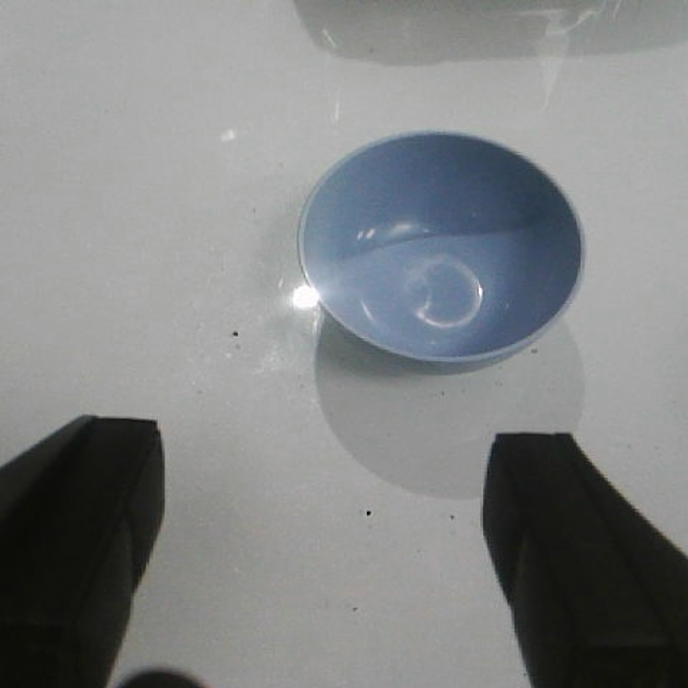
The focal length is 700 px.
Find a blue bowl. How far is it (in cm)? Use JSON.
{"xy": [439, 242], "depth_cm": 39.0}
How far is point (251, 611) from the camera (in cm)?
30.7
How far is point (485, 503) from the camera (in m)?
0.114
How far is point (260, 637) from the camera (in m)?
0.302
